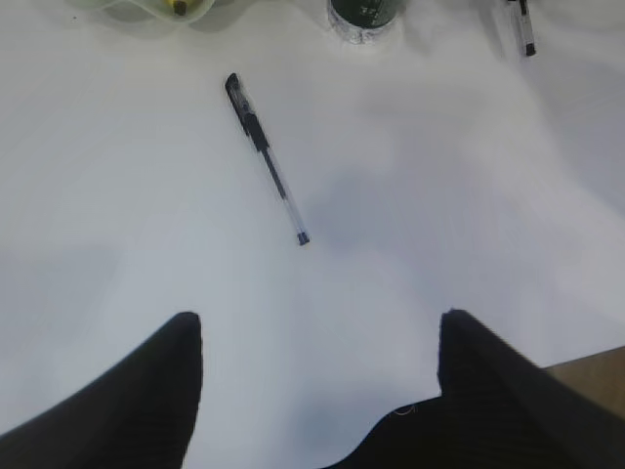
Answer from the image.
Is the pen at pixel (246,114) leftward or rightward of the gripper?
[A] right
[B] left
B
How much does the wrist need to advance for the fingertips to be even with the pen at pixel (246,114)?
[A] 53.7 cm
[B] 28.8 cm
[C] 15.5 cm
B
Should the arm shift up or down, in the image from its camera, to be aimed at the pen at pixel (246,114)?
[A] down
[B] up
B
